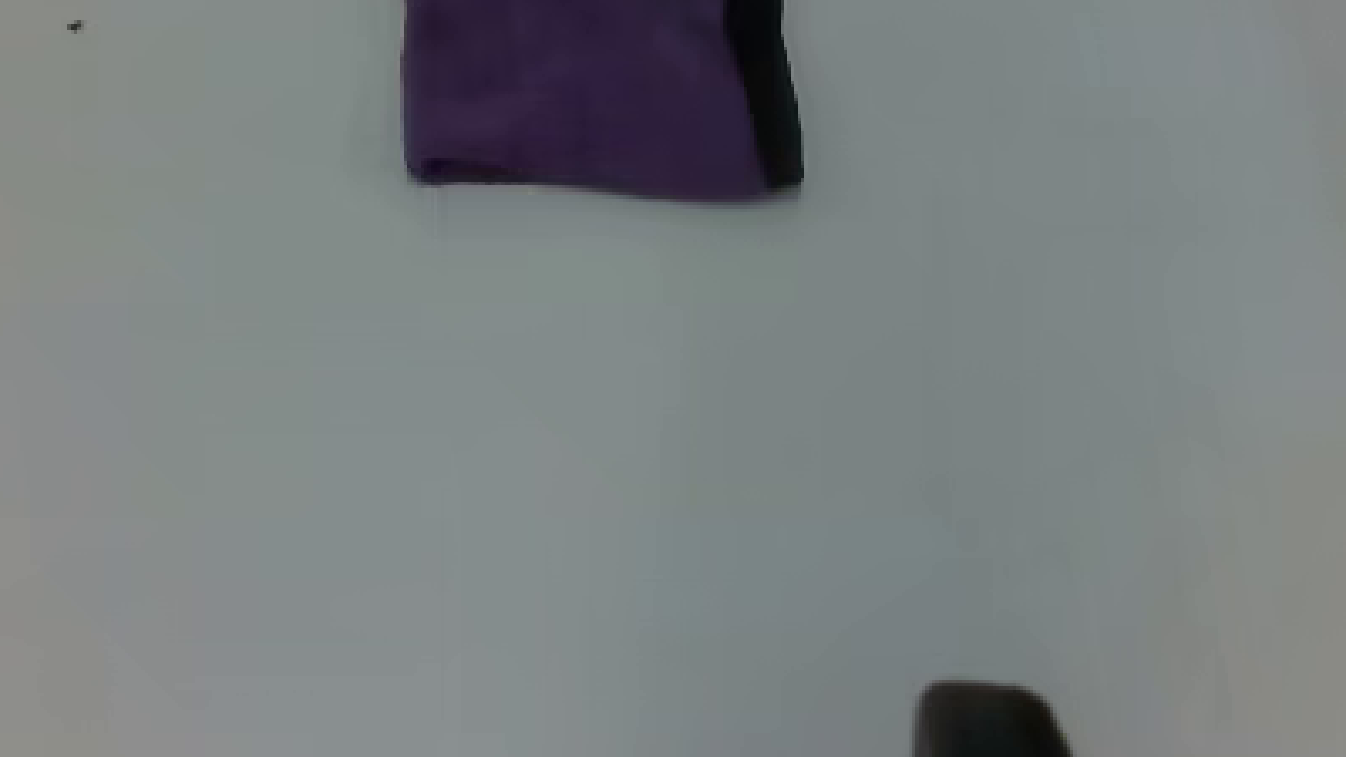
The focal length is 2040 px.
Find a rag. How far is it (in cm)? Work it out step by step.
Pixel: (597, 45)
Opposite edges: (405, 25), (782, 25)
Size in the image = 782 - 405 = 377 px
Actual size ≈ 10.9 cm
Depth = focal length * actual size / size in the image = 2040 * 10.9 / 377 = 59.0 cm
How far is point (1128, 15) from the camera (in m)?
0.61
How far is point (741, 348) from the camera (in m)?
0.55
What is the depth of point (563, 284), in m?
0.55
